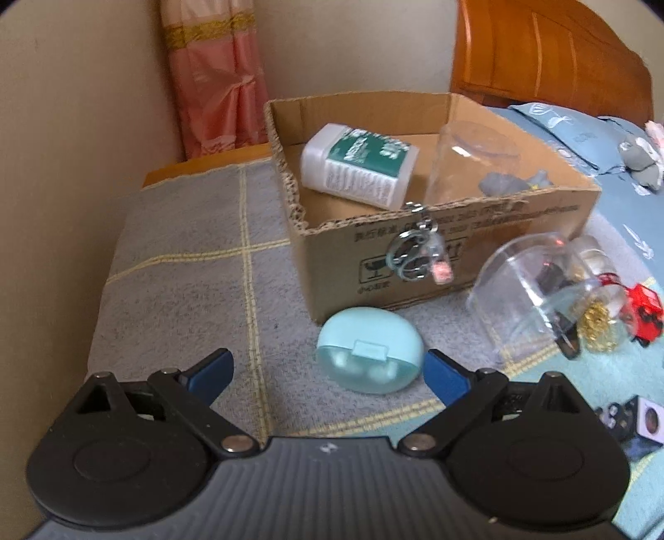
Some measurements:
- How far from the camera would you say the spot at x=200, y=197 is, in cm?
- 29.0 cm
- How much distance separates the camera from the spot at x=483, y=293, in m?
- 0.157 m
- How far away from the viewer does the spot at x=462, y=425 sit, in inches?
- 2.5 in
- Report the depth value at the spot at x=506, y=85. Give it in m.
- 0.826 m
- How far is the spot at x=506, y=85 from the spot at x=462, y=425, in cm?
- 122.5 cm
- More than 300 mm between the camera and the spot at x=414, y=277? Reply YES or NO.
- NO
